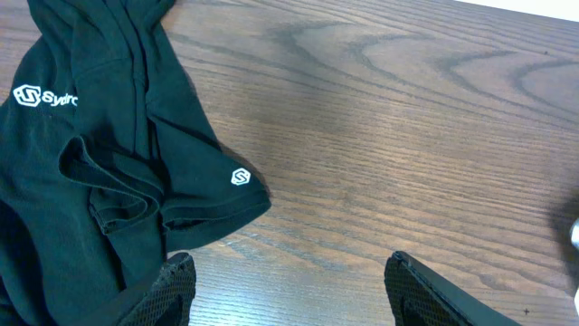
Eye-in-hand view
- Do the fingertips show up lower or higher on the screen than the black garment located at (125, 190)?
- Lower.
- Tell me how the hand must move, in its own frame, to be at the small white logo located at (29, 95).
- Left 26.0 centimeters / up 0.6 centimeters / forward 21.7 centimeters.
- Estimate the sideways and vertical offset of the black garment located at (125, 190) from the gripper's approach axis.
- Left 14.3 centimeters / down 6.0 centimeters.
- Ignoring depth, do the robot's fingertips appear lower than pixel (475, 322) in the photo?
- No.
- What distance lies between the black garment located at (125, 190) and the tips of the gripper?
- 21.3 centimeters.
